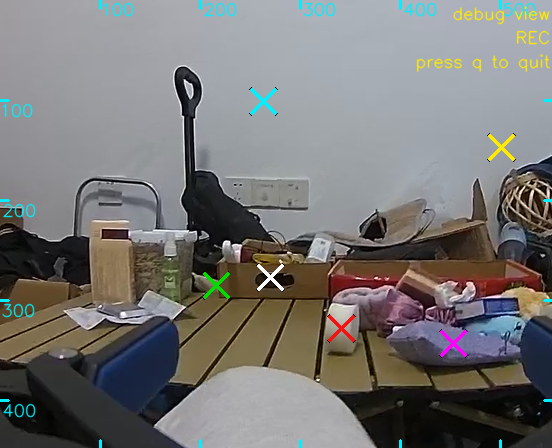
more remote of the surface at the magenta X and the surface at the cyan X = the surface at the cyan X
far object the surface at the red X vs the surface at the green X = the surface at the green X
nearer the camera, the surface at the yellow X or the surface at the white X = the surface at the white X
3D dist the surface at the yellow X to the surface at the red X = 1.144 metres
